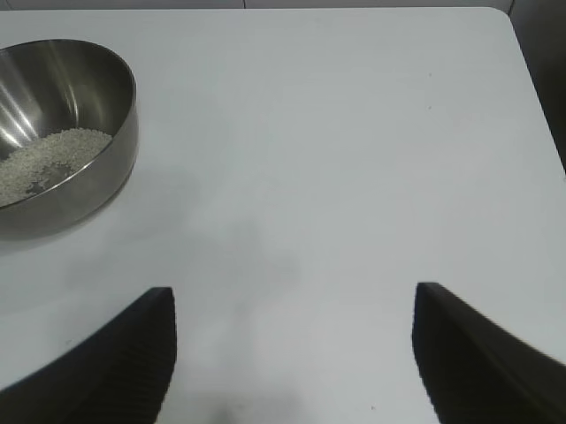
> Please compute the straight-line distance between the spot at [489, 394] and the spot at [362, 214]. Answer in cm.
28.6
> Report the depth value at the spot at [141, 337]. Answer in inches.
3.8
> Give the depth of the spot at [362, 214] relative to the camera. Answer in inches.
14.4
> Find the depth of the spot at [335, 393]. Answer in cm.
28.5
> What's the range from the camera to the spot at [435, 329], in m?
0.106
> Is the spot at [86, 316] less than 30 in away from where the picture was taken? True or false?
true
